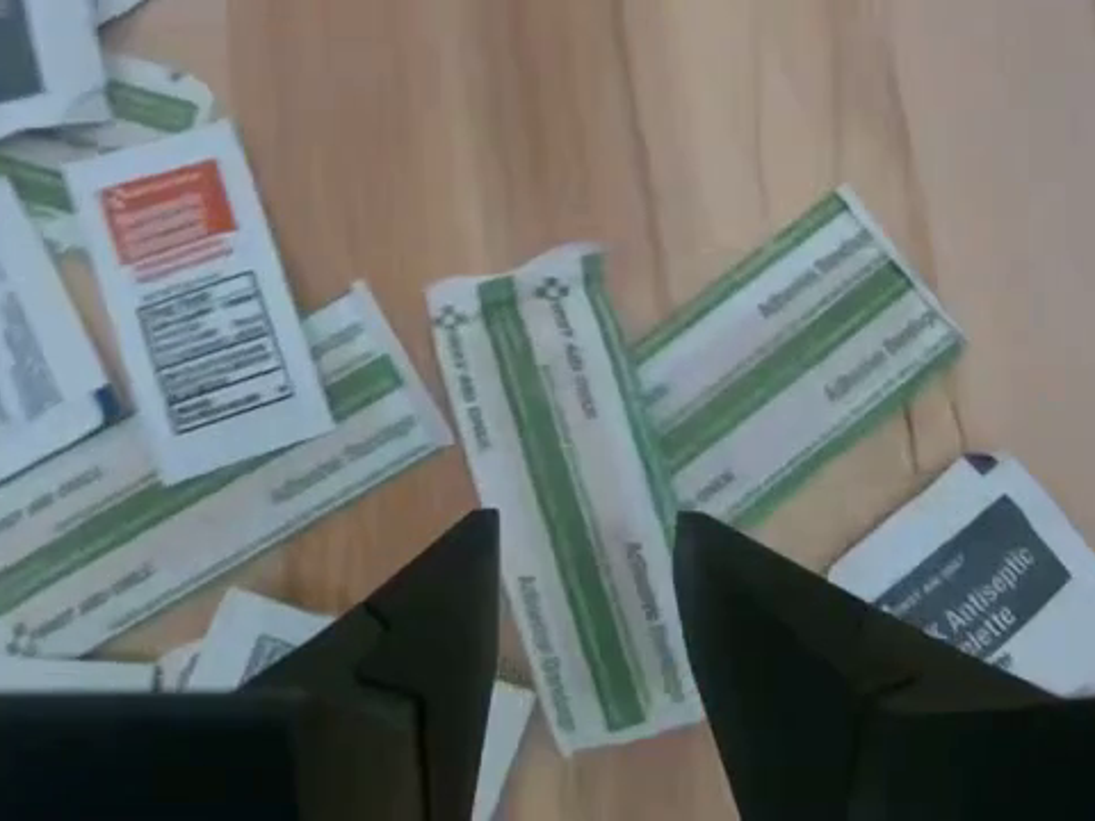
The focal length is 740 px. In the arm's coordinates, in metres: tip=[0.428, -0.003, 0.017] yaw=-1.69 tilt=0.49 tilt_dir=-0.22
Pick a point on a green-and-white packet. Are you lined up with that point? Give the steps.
Green-and-white packet: pixel (566, 466)
Where the gripper would land: (569, 533)
Offset right in the picture: about 0.000 m
Offset up in the picture: about 0.012 m
Picture right, in the arm's axes = (cos(yaw), sin(yaw)) = (cos(-1.69), sin(-1.69)) = (-0.119, -0.993)
Picture up, in the arm's axes = (-sin(yaw), cos(yaw)) = (0.993, -0.119)
Move = offset right * picture right + offset up * picture up = 0.000 * (-0.119, -0.993) + 0.012 * (0.993, -0.119) = (0.012, -0.001) m
Goal = tip + move = (0.428, -0.003) + (0.012, -0.001) = (0.440, -0.004) m
Length of the move = sqrt(0.012^2 + (-0.001)^2) = 0.012 m
Lined up (within 0.02 m)? 0.012 < 0.02, so yes
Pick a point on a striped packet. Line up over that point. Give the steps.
Striped packet: pixel (808, 343)
Where the gripper would land: (569, 533)
Offset right in the picture: about 0.047 m
Offset up in the picture: about 0.036 m
Picture right, in the arm's axes = (cos(yaw), sin(yaw)) = (cos(-1.69), sin(-1.69)) = (-0.119, -0.993)
Picture up, in the arm's axes = (-sin(yaw), cos(yaw)) = (0.993, -0.119)
Move = offset right * picture right + offset up * picture up = 0.047 * (-0.119, -0.993) + 0.036 * (0.993, -0.119) = (0.030, -0.051) m
Goal = tip + move = (0.428, -0.003) + (0.030, -0.051) = (0.458, -0.054) m
Length of the move = sqrt(0.030^2 + (-0.051)^2) = 0.059 m
Already lined up (within 0.02 m)? 0.059 >= 0.02, so no
